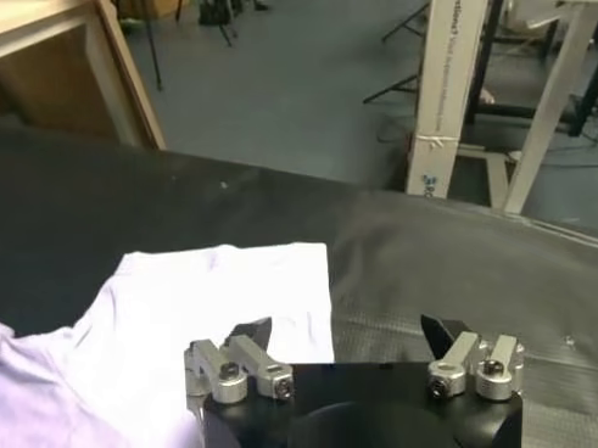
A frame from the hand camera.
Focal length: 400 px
Could you check if point (157,326) is closer to the camera than 500 mm? Answer: Yes
Range to the sleeve at (241,292)? Tell me briefly. Answer: Depth: 275 mm.
From the viewpoint of this shot, is point (524,56) under 1000 mm away? Answer: No
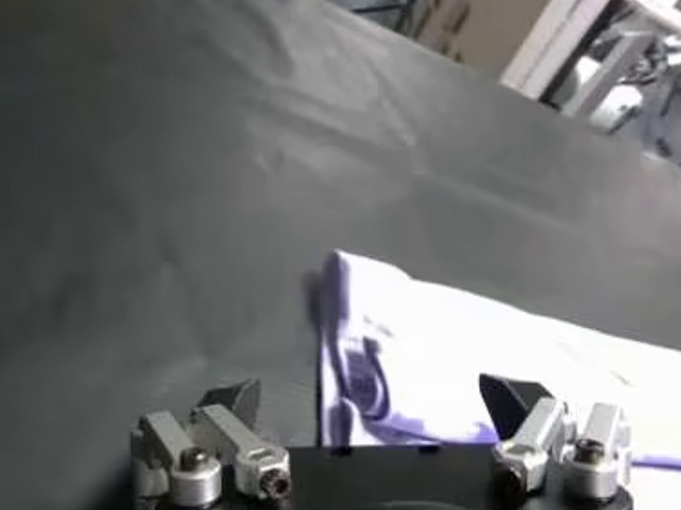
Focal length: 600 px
Could you check if the shirt at (656,431) is closer to the camera than 500 mm? Answer: Yes
Range to point (661,274)? Tell me briefly. Answer: Depth: 464 mm.
From the viewpoint of this shot, is point (375,2) under 6100 mm away? Answer: Yes
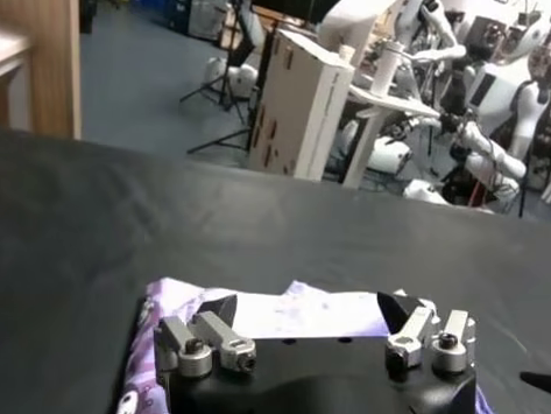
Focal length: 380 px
Could you check if the shirt at (305,314) is closer to the camera than 500 mm? Answer: Yes
Range to point (164,47)? Tell me briefly. Answer: Depth: 4839 mm.
From the viewpoint of this shot, is point (381,69) under 2000 mm away? Answer: Yes
